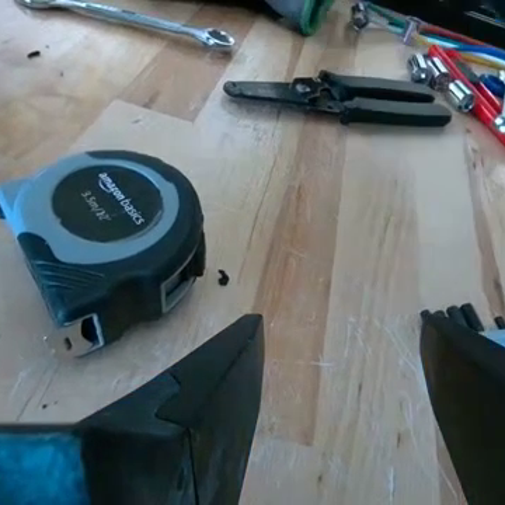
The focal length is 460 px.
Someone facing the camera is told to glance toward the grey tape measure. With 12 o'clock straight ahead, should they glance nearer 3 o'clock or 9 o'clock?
3 o'clock
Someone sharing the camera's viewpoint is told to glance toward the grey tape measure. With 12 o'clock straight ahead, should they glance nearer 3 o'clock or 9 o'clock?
9 o'clock
